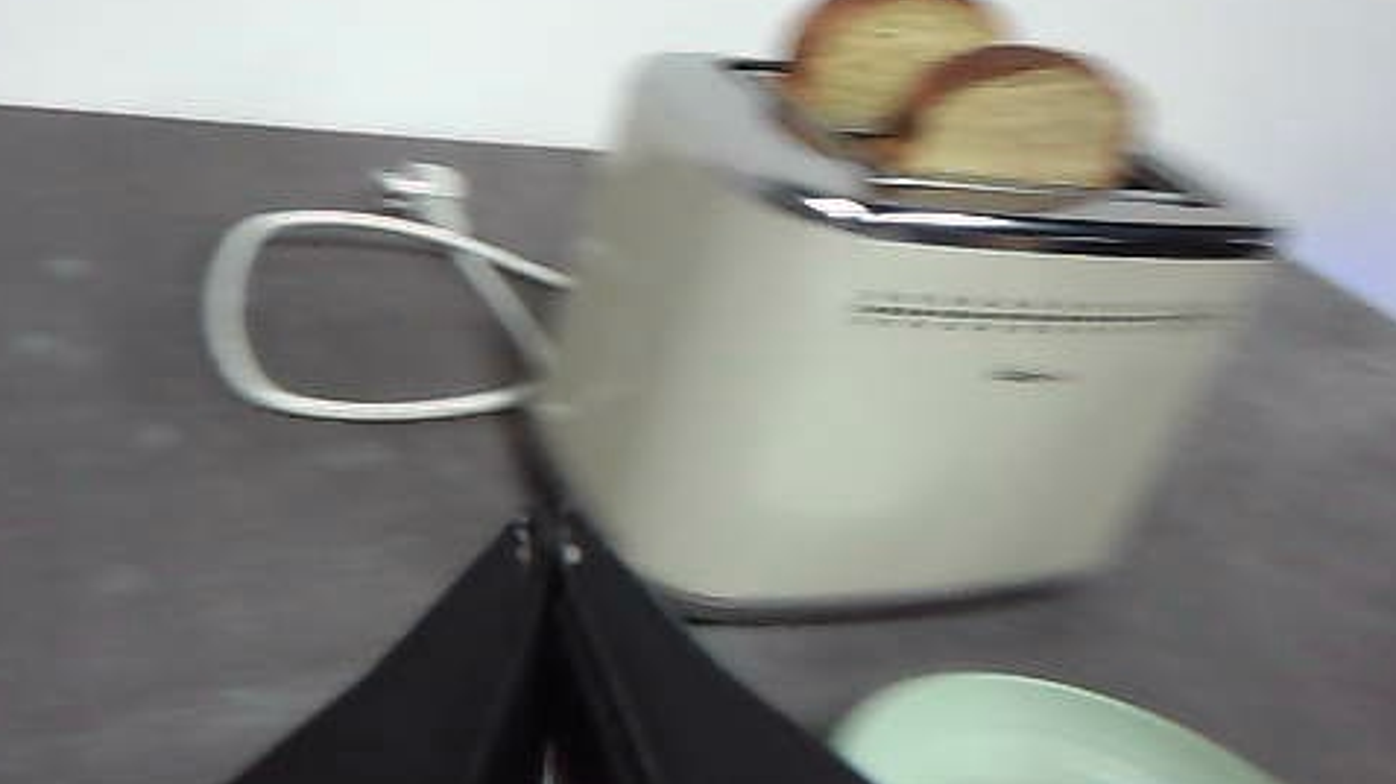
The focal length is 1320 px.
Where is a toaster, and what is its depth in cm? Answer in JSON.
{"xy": [838, 384], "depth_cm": 44.1}
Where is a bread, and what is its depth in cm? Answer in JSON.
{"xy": [870, 36], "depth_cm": 50.6}
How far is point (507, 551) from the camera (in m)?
0.119
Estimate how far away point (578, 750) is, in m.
0.103
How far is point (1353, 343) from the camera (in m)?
0.951
